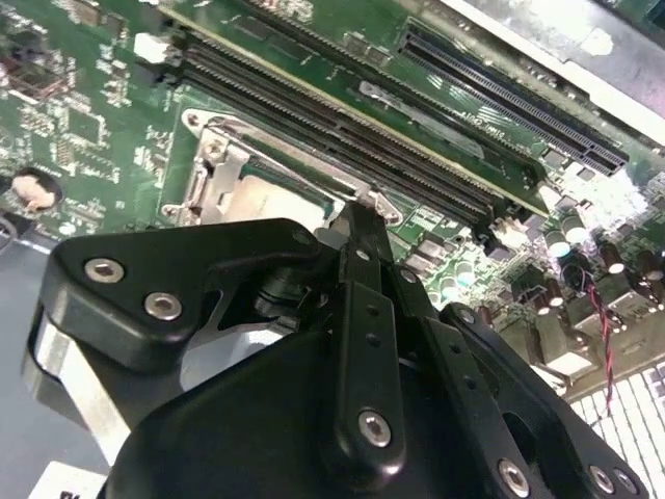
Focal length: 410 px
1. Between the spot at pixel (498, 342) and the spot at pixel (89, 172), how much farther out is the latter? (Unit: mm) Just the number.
88
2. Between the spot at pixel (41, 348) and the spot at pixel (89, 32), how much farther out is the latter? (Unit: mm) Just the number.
78
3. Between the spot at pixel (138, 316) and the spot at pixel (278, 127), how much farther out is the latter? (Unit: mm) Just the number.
96
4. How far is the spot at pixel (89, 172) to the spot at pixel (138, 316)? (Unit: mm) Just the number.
165
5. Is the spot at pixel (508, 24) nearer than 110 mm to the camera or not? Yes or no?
yes
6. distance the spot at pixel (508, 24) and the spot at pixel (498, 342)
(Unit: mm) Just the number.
78
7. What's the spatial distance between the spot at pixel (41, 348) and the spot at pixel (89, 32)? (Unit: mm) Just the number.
132
